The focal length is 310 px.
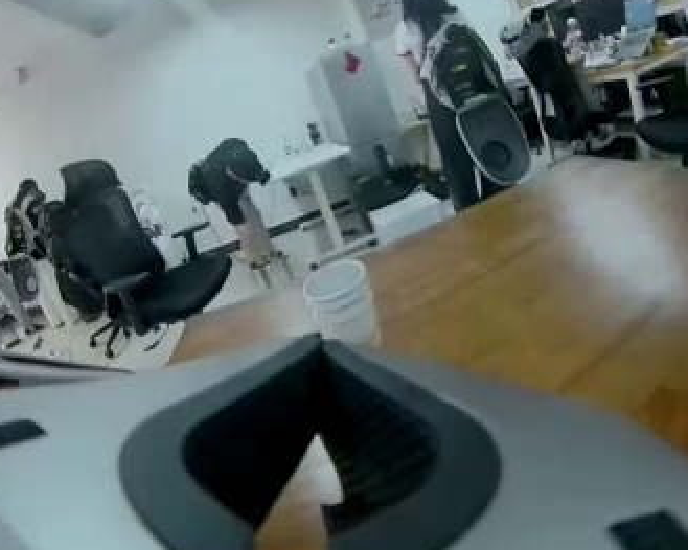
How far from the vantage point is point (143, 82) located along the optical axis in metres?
2.315

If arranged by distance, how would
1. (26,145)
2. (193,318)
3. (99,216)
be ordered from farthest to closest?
(26,145)
(99,216)
(193,318)

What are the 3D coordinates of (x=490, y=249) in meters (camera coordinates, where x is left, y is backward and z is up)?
(-0.242, -0.511, 0.032)

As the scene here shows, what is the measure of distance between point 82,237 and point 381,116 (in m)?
2.247

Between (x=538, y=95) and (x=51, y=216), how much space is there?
3.019 metres

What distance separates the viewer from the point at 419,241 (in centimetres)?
63.1

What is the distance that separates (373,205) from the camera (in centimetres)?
224.8

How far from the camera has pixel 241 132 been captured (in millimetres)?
2682

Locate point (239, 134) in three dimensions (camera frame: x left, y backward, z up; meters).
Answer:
(1.005, -2.686, 1.291)

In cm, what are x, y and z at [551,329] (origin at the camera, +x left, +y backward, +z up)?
(-22.8, -33.6, -7.2)

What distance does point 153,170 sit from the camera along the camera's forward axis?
2.676 m

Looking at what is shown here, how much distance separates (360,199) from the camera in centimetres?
230.5

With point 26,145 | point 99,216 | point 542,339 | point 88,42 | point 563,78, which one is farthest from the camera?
point 26,145

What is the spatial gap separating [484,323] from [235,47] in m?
3.137

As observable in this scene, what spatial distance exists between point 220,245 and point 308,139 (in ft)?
4.596

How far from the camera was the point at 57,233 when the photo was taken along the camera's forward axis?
3.586ft

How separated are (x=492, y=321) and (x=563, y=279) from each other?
0.114m

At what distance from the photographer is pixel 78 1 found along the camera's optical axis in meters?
1.506

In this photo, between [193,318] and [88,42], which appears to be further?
[88,42]

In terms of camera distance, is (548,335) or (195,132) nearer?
(548,335)

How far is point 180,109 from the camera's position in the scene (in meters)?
2.491

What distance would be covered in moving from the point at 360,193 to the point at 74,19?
3094 millimetres
